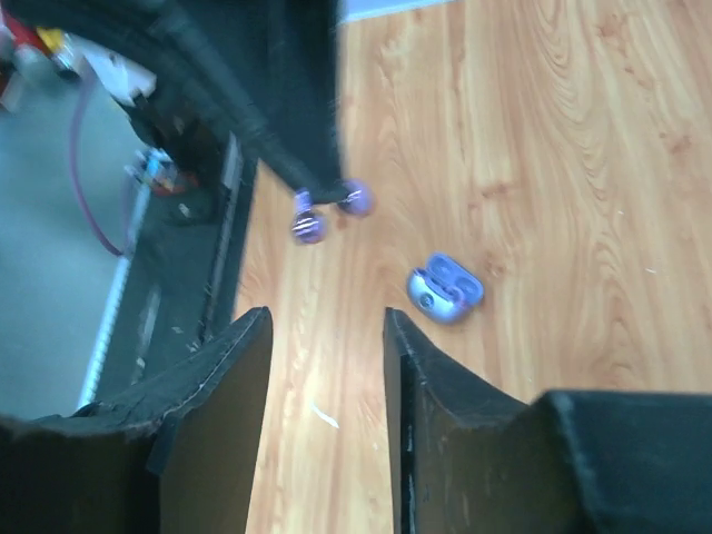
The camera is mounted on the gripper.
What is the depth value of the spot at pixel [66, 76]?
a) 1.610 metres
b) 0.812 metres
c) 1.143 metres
b
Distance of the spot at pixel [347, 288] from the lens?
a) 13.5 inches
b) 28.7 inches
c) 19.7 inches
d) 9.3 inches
c
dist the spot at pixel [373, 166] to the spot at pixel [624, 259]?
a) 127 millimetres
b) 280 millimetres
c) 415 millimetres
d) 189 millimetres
b
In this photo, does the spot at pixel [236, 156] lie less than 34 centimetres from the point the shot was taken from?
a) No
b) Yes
a
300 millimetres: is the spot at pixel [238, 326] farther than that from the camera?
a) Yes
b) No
b
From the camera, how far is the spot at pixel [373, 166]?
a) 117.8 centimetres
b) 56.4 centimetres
b
